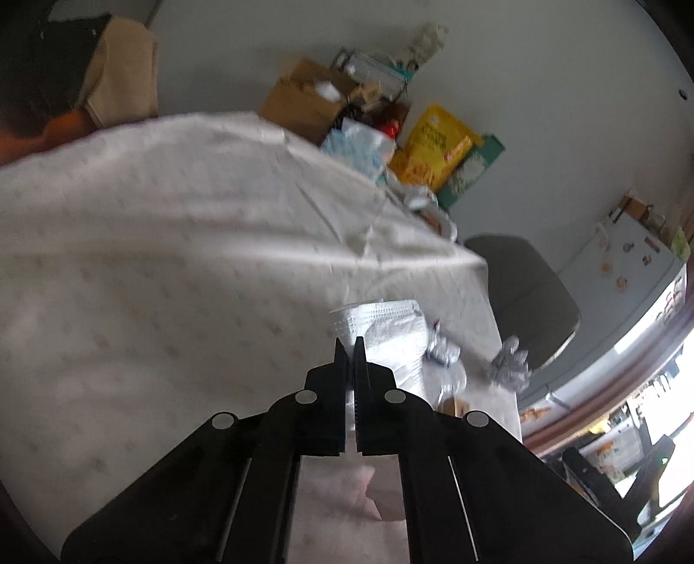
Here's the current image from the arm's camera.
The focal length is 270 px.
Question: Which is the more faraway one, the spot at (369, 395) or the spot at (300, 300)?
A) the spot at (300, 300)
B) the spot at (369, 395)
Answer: A) the spot at (300, 300)

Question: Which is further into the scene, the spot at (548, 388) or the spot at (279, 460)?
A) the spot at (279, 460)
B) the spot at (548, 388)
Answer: B) the spot at (548, 388)

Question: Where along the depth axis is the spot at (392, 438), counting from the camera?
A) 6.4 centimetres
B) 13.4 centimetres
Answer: A) 6.4 centimetres

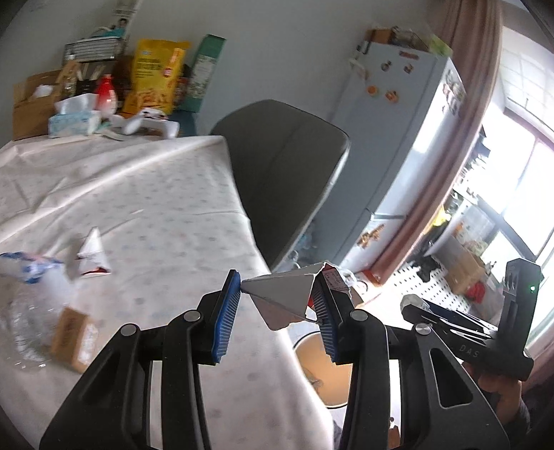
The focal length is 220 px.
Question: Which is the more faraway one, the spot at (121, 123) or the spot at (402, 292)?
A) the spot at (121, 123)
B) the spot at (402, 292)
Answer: B) the spot at (402, 292)

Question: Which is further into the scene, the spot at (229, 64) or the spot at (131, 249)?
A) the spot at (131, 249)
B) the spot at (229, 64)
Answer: B) the spot at (229, 64)

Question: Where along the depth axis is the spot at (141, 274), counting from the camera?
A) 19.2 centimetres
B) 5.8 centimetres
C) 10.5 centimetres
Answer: A) 19.2 centimetres

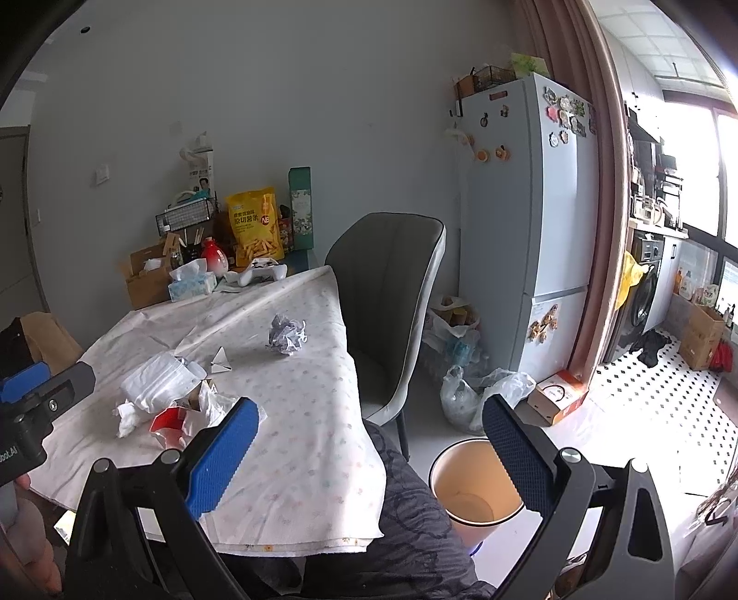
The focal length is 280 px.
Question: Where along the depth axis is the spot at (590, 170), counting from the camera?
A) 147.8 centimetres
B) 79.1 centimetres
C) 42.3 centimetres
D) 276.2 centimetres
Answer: B) 79.1 centimetres

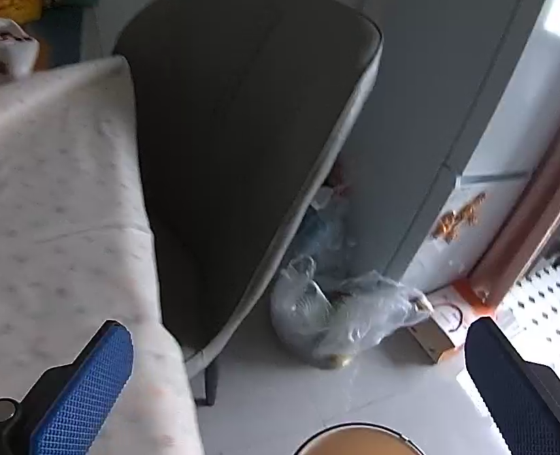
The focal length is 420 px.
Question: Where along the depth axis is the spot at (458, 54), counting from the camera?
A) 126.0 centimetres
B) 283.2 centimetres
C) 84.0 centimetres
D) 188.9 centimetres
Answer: C) 84.0 centimetres

